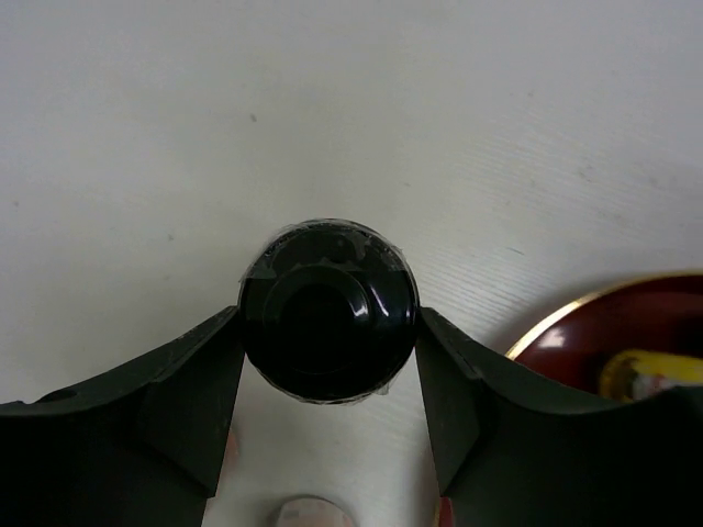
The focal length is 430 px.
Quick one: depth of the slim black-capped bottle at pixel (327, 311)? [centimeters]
11.8 centimeters
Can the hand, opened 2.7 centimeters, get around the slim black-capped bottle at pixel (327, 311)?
no
